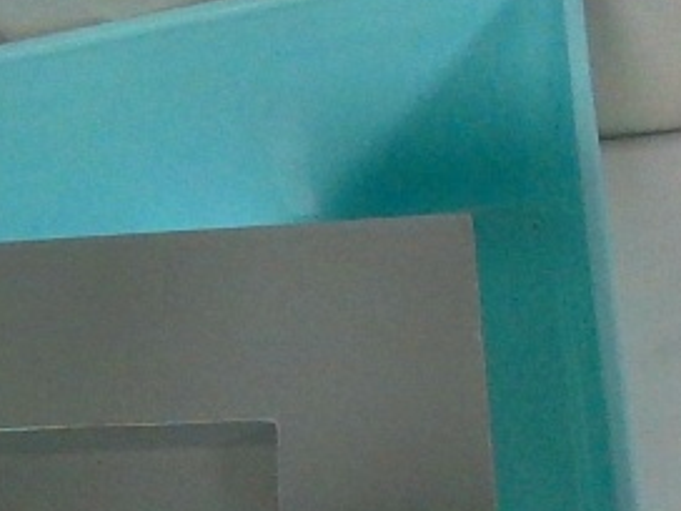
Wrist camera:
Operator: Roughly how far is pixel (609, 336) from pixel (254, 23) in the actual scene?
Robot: 10.8 cm
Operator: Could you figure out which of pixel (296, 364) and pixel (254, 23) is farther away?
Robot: pixel (254, 23)
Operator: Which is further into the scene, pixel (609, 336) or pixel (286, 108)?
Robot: pixel (286, 108)
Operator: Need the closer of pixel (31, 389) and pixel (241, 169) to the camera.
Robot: pixel (31, 389)
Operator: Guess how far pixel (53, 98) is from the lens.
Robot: 25.5 cm
